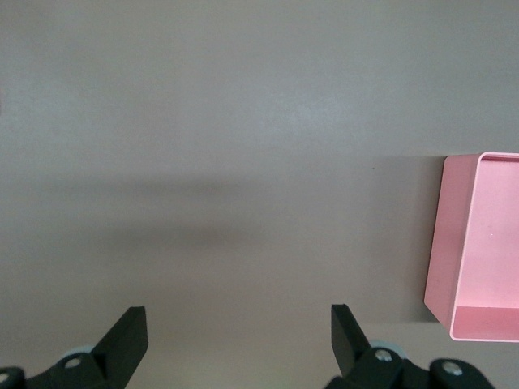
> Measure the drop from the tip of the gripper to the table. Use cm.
41.7
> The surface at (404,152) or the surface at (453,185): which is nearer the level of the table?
surface at (404,152)
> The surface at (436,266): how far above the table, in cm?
2.6
